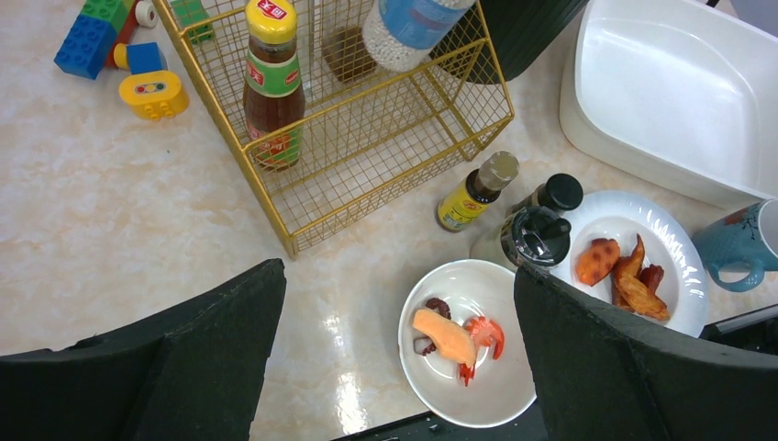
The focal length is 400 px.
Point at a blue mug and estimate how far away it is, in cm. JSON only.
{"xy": [736, 243], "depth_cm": 46.7}
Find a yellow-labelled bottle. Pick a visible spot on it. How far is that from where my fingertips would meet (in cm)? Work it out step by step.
Where the fingertips would meet: pixel (395, 272), depth: about 14.9 cm
Yellow-labelled bottle: pixel (465, 202), depth: about 40.4 cm
Ahead = object depth - fingertip depth = 40.4 - 14.9 = 25.5 cm
Right of the fingertips: about 7.1 cm
Down from the fingertips: about -3.8 cm
Straight-line distance = sqrt(ahead^2 + right^2 + down^2) = sqrt(25.5^2 + 7.1^2 + (-3.8)^2) = 26.7 cm
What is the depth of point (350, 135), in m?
0.493
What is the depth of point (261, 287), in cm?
12.6
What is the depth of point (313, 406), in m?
0.402
